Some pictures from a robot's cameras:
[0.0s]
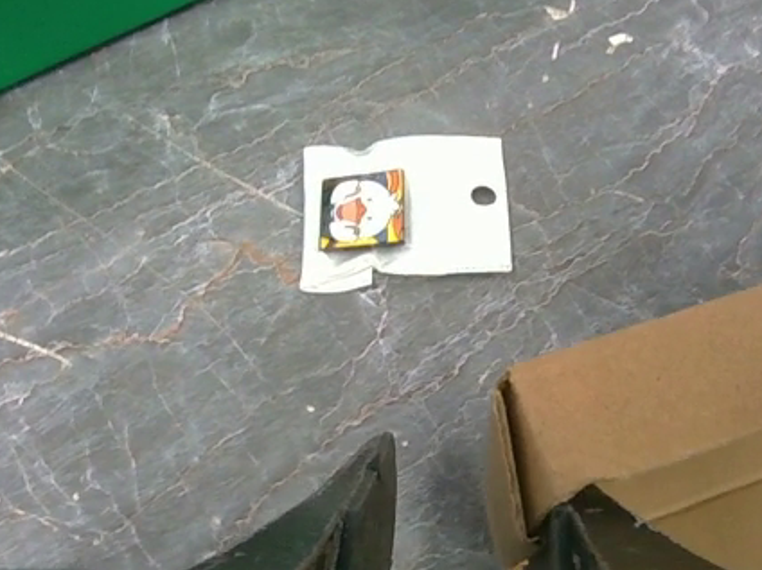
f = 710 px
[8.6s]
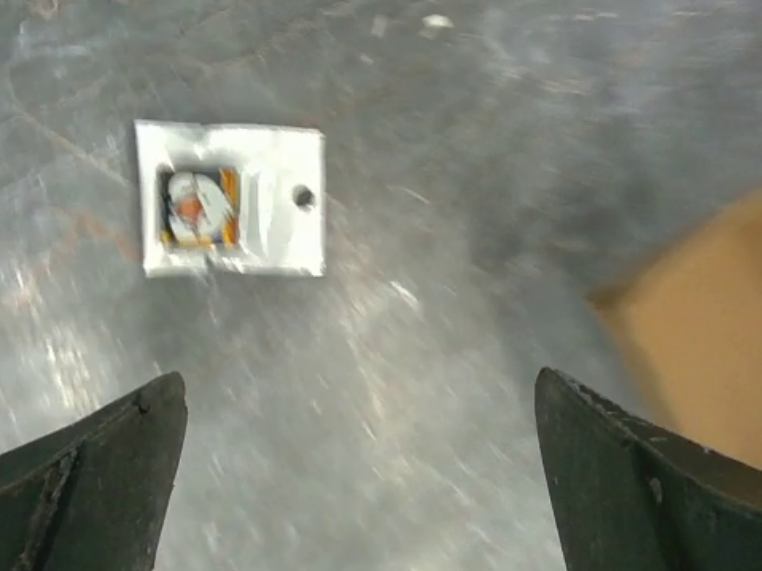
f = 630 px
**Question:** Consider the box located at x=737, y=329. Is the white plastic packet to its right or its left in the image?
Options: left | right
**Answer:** left

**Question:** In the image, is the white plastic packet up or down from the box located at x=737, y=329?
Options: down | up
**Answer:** up

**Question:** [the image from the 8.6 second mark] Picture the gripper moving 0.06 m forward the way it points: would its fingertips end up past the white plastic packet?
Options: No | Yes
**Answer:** No

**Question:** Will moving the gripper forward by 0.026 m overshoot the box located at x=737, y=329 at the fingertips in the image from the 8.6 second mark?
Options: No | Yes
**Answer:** No

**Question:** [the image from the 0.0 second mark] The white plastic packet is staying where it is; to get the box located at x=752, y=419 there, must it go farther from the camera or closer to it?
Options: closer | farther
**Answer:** farther

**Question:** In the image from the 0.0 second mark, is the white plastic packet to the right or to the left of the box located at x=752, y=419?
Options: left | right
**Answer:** left

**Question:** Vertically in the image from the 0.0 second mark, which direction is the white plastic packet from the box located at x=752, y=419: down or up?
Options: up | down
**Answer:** up

